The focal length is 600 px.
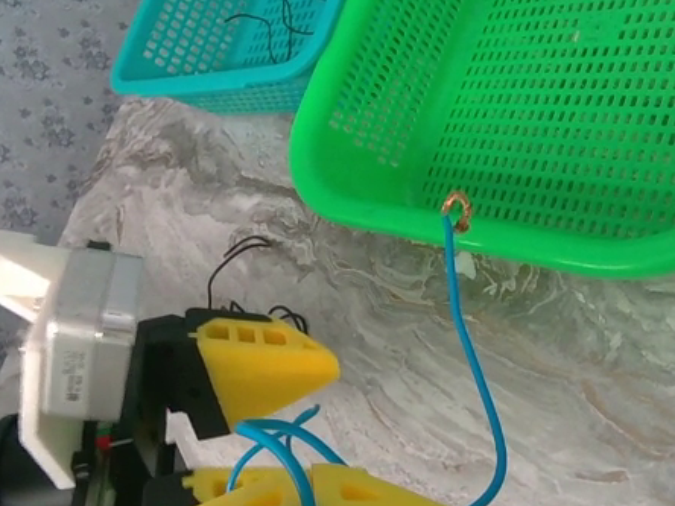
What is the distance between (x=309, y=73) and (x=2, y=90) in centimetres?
48.4

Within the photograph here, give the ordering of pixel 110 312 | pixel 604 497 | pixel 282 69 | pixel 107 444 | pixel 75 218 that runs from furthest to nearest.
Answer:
pixel 75 218
pixel 282 69
pixel 604 497
pixel 107 444
pixel 110 312

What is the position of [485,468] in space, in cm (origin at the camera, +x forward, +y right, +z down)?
(33.8, 8.4, 12.3)

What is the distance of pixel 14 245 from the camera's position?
0.19m

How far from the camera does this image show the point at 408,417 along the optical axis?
37.6 centimetres

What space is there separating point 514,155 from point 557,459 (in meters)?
0.19

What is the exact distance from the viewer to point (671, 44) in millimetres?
366

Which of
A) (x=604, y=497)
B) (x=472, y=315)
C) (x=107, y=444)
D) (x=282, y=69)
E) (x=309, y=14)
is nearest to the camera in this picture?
(x=107, y=444)

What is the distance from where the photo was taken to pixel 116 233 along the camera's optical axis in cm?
64.2

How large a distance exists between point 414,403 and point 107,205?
0.46 m

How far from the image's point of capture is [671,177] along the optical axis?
33.9 cm

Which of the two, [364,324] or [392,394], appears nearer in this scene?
[392,394]

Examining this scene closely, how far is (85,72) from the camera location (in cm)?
76.9

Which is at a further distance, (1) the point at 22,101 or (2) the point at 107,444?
(1) the point at 22,101

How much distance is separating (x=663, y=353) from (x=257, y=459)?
272mm

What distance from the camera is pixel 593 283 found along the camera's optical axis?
34.5cm

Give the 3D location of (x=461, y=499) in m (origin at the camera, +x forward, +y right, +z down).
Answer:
(0.339, 0.071, 0.141)

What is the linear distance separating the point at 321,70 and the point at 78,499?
29.5 centimetres

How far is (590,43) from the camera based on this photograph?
397 mm

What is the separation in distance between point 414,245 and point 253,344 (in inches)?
7.75

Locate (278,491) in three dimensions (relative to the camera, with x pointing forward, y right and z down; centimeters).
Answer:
(8.1, -0.8, 3.3)

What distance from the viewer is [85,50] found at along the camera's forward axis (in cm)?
76.5

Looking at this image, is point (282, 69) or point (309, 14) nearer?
point (282, 69)
